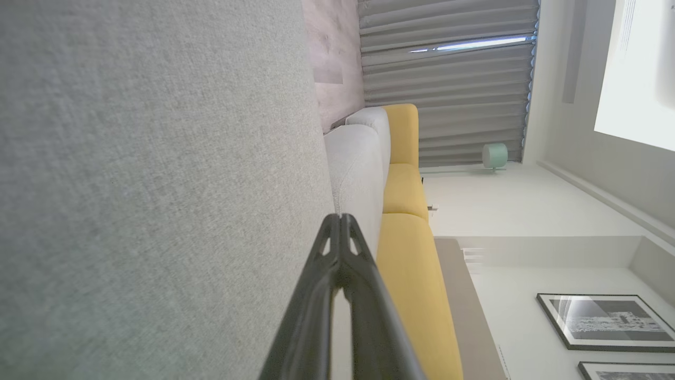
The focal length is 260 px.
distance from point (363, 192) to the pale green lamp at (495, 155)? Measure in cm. 273 cm
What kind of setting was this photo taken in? It was taken indoors, in what looks like a living room.
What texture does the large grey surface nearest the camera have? A woven, flecked fabric texture
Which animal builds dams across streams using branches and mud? The beaver
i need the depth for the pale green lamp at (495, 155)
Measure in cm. 292 cm
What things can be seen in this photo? A couch, curtains, a pale green lamp, framed pictures and a dark gripper are in view.
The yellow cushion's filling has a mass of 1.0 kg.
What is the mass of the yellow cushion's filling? 1.0 kg
